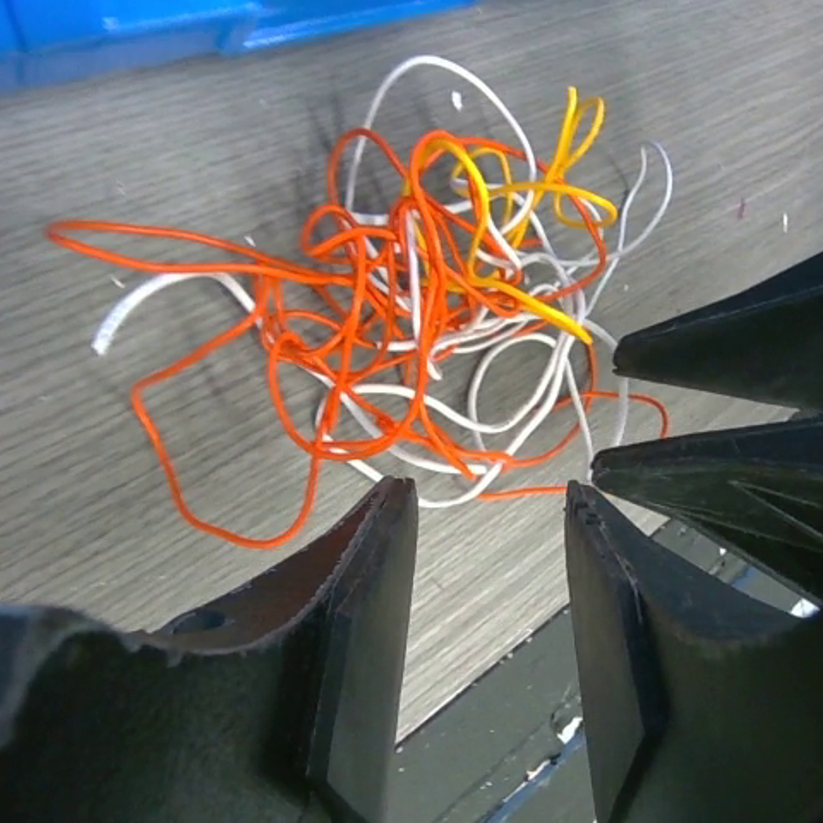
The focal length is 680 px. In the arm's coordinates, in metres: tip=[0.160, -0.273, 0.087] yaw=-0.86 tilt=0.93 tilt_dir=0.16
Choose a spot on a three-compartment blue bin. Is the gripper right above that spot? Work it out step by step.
Three-compartment blue bin: pixel (12, 43)
Where the gripper would land: (362, 453)
Offset right in the picture: about -0.081 m
Offset up in the picture: about 0.081 m
Picture right, in the arm's axes = (cos(yaw), sin(yaw)) = (cos(-0.86), sin(-0.86)) = (0.652, -0.758)
Picture up, in the arm's axes = (-sin(yaw), cos(yaw)) = (0.758, 0.652)
Move = offset right * picture right + offset up * picture up = -0.081 * (0.652, -0.758) + 0.081 * (0.758, 0.652) = (0.009, 0.114) m
Goal = tip + move = (0.160, -0.273) + (0.009, 0.114) = (0.169, -0.159) m
Length of the move = sqrt(0.009^2 + 0.114^2) = 0.114 m
Lined up (within 0.02 m)? 0.114 >= 0.02, so no
